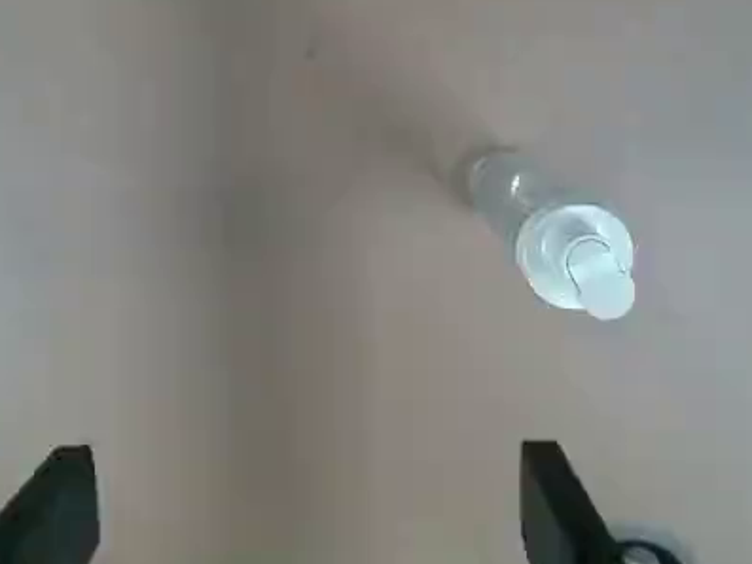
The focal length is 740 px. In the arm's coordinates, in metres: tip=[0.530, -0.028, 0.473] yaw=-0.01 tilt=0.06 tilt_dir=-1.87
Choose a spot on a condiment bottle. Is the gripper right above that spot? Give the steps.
Condiment bottle: at (559, 243)
Spot straight below the gripper: (355, 160)
Offset right in the picture ≈ 0.113 m
Offset up in the picture ≈ -0.015 m
Picture right, in the arm's axes = (cos(yaw), sin(yaw)) = (cos(-0.01), sin(-0.01)) = (1.000, -0.010)
Picture up, in the arm's axes = (-sin(yaw), cos(yaw)) = (0.010, 1.000)
Move = offset right × picture right + offset up × picture up = 0.113 × (1.000, -0.010) + (-0.015) × (0.010, 1.000) = (0.113, -0.016) m
Target = tip + move = (0.530, -0.028) + (0.113, -0.016) = (0.643, -0.044) m
Length of the move = √(0.113² + (-0.016)²) = 0.114 m
Lined up (within 0.02 m)? 0.114 ≥ 0.02, so no
